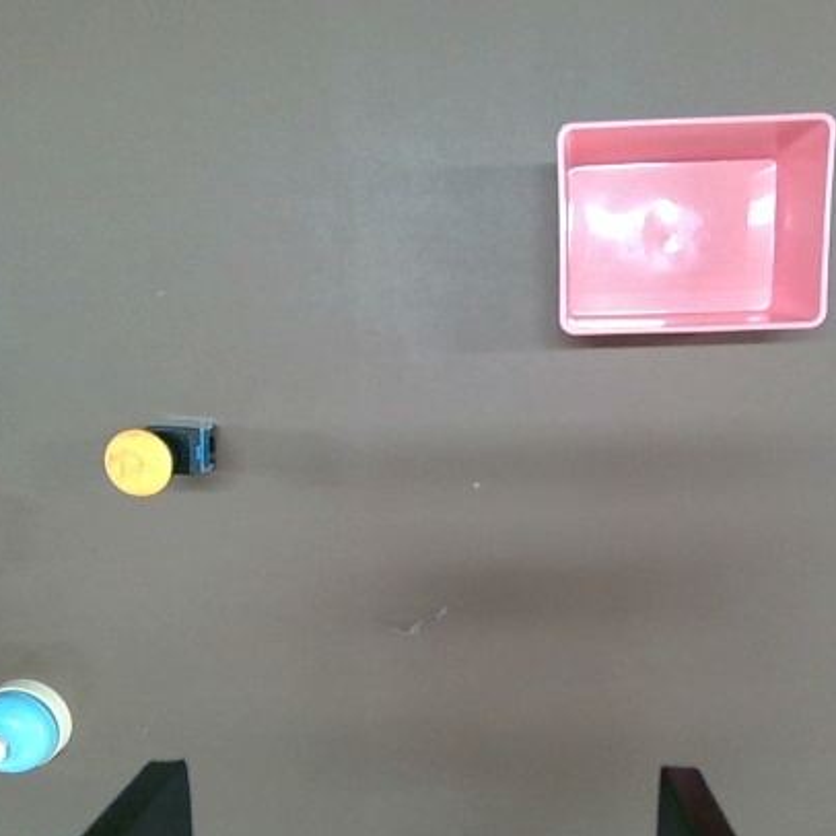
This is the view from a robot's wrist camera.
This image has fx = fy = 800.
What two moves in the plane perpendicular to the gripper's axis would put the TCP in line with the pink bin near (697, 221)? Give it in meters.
0.144 m right and 0.190 m up
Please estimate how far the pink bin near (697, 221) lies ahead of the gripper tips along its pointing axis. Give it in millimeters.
347 mm
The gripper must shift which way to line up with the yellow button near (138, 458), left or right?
left
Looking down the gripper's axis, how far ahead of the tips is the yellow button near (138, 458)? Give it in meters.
0.298 m
